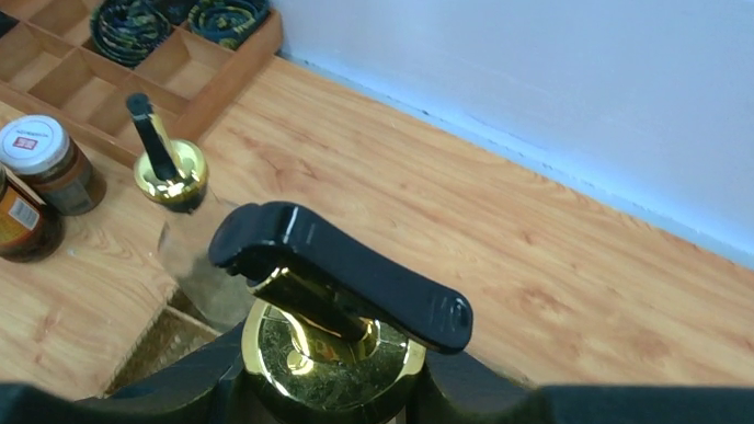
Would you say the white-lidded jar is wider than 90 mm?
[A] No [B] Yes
[A]
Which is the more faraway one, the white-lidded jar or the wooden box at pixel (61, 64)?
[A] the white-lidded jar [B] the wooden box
[B]
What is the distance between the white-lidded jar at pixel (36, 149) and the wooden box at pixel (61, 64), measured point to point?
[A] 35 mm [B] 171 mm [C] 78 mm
[B]
